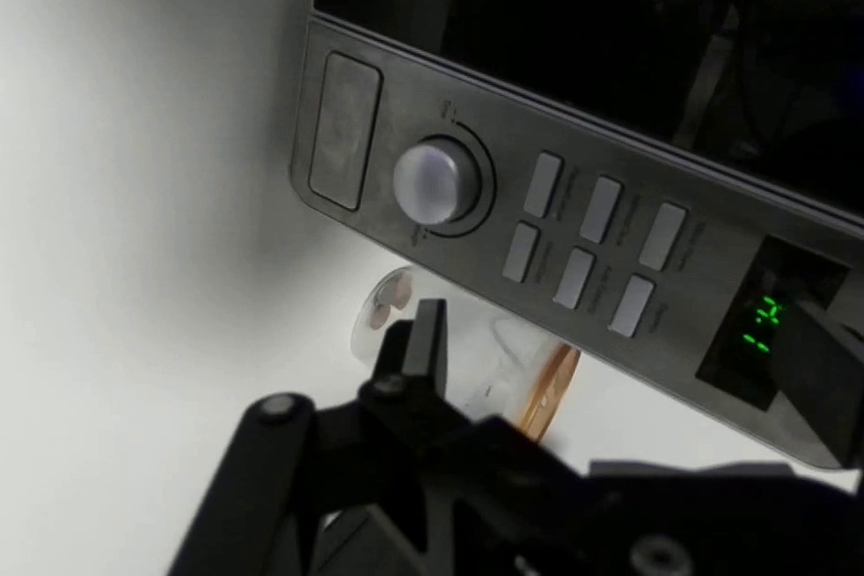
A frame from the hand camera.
(1) Which of the display and the flat key is at the front, depth-wise? Reply in plain English.
Solution: Of the flat key and the display, the one nearer the lens is the display.
(2) The flat key length? Report lengths in cm. Reply in plain English.
Solution: Based on the photo, the length of the flat key is estimated at 5.8 centimeters.
(3) What's the actual width across the round knob? Report lengths in cm. Reply in plain English.
Solution: In reality, the round knob is 3.2 centimeters wide.
